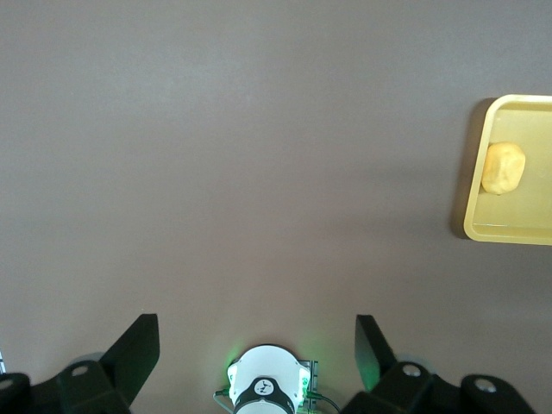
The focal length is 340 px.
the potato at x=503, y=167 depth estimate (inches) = 22.2
